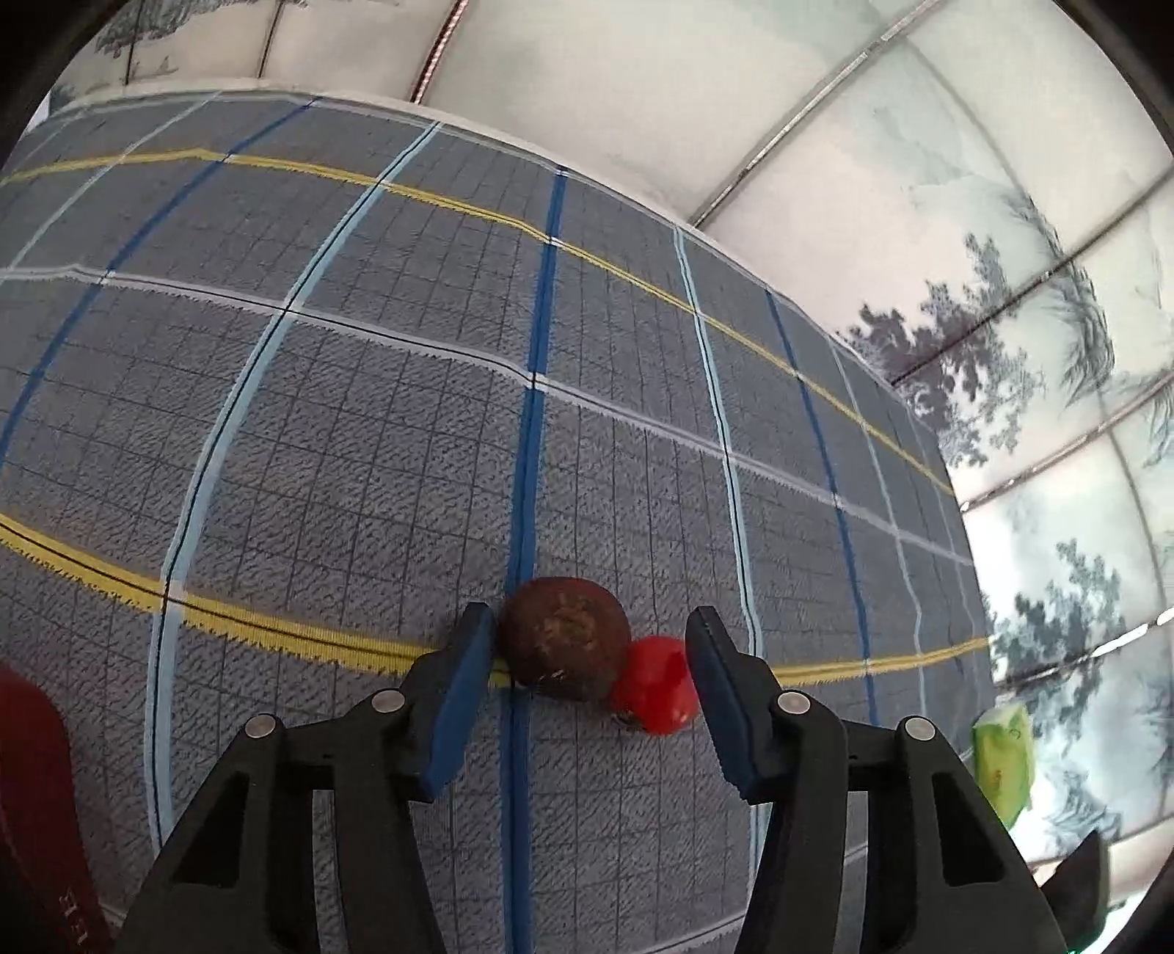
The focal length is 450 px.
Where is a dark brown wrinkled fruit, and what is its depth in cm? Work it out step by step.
Position in the image: (564, 634)
Edges: (500, 622), (627, 652)
Size in pixels = √((627 - 500)² + (652 - 622)²) = 130 px
True size ≈ 3.4 cm
Distance from the camera = focal length · true size / size in pixels = 450 · 3.4 / 130 = 11.8 cm
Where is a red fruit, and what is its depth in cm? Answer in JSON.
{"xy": [654, 693], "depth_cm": 11.1}
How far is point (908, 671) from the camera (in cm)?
23.4
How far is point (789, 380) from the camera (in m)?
0.29
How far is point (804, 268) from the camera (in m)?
0.63
